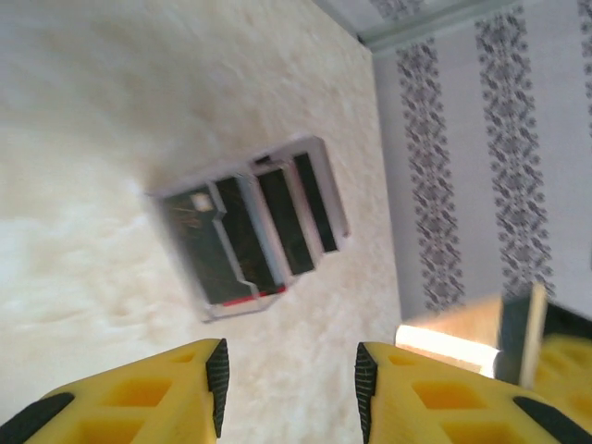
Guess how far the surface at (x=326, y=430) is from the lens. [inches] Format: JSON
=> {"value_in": 16.0}
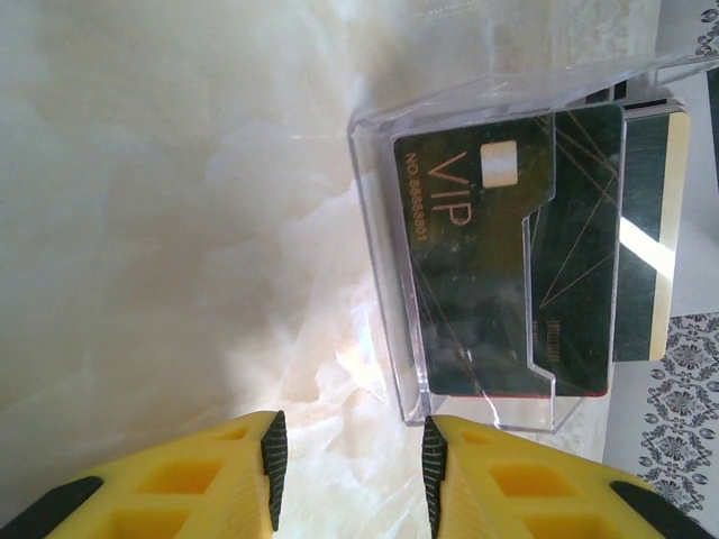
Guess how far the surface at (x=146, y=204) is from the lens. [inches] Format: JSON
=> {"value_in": 3.1}
